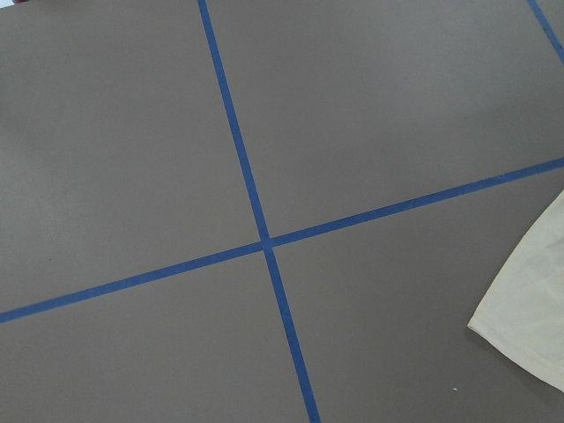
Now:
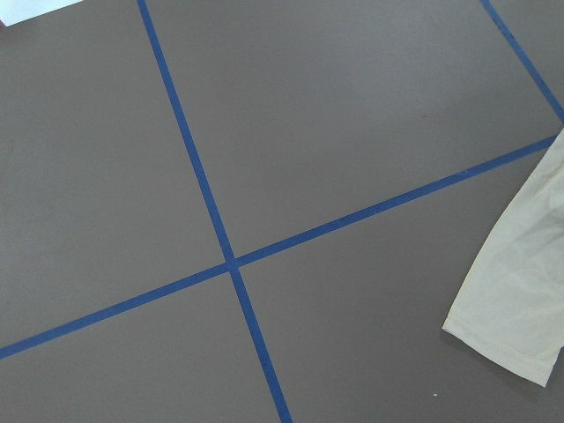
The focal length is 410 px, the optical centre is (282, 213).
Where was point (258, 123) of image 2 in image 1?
[302, 110]
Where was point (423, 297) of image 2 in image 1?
[451, 293]
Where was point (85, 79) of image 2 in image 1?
[137, 53]
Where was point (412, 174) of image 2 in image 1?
[450, 174]
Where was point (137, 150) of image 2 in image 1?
[184, 126]
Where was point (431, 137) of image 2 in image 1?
[472, 139]
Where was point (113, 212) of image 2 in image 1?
[156, 183]
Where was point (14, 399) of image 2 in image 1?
[50, 351]
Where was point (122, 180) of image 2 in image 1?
[167, 153]
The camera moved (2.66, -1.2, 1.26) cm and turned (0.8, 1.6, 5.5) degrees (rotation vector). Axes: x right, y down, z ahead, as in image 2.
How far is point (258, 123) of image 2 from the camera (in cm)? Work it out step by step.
In image 1: (302, 110)
Lens distortion: small
Without the rotation = (302, 110) rotated by (-0.8, -1.6, -5.5) degrees = (281, 115)
Parallax in x = 281 - 258 = 23 px
Pixels from centre = 281 - 282 = -1 px
Depth = (focal length * move right - pixels from centre * move ahead) / parallax = (410 * 2.66 - (-1) * 1.26) / 23 = (1090.6 - (-1.26)) / 23 = 1091.86 / 23 = 47.5 cm
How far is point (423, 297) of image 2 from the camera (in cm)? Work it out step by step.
In image 1: (451, 293)
Lens distortion: small
Without the rotation = (451, 293) rotated by (-0.8, -1.6, -5.5) degrees = (445, 282)
Parallax in x = 445 - 423 = 22 px
Pixels from centre = 445 - 282 = 163 px
Depth = (focal length * move right - pixels from centre * move ahead) / parallax = (410 * 2.66 - 163 * 1.26) / 22 = (1090.6 - 205.38) / 22 = 885.22 / 22 = 40.2 cm
